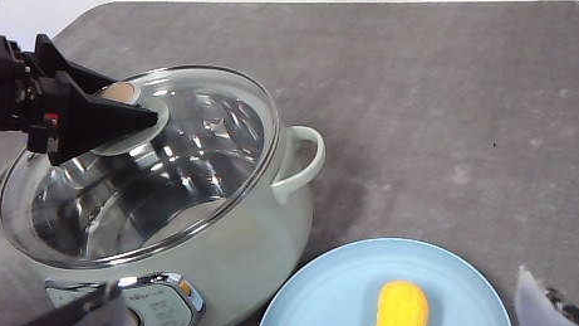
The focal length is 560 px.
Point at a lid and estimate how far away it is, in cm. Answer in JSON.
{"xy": [122, 202], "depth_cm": 55.4}
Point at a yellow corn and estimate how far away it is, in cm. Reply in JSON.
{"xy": [401, 324], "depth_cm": 42.3}
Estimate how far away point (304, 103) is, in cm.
70.5
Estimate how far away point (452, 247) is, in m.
0.51
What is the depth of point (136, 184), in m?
0.56
